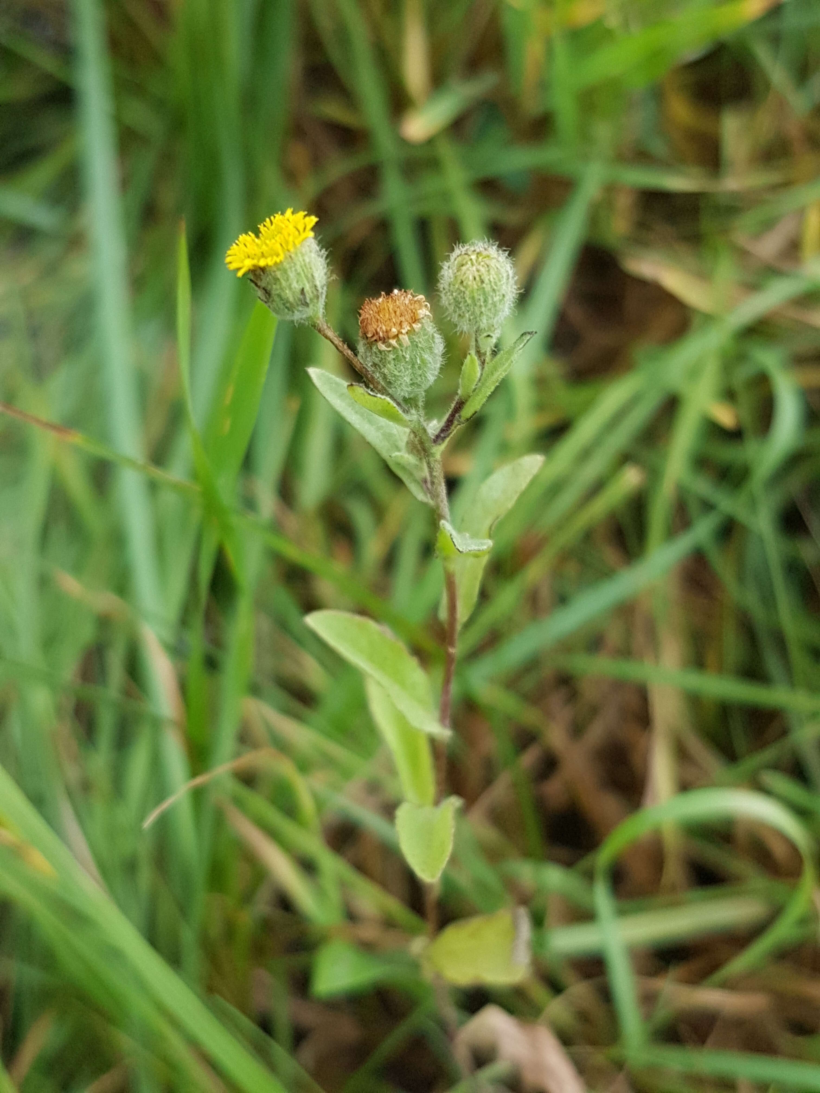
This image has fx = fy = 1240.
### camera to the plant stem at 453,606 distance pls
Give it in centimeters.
13.2 cm

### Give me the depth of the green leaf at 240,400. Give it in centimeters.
14.4 cm

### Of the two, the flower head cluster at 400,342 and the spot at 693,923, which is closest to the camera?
the flower head cluster at 400,342

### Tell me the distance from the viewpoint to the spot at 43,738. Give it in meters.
0.184 m

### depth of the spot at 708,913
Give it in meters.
0.183 m

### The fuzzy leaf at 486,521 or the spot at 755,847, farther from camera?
the spot at 755,847

